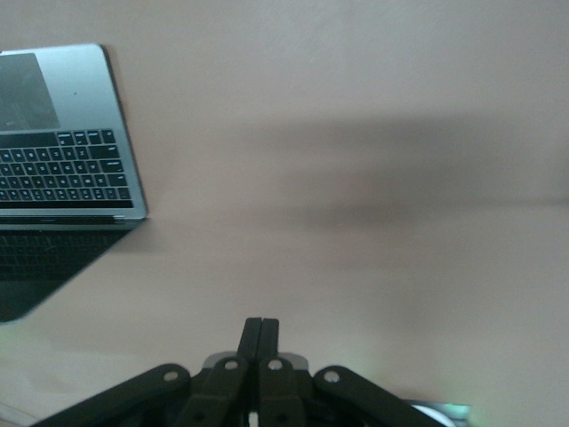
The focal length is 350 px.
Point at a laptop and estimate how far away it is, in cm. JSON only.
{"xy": [72, 199], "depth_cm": 46.3}
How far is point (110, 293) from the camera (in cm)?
53.3
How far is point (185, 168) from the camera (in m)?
0.426
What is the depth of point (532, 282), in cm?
42.1
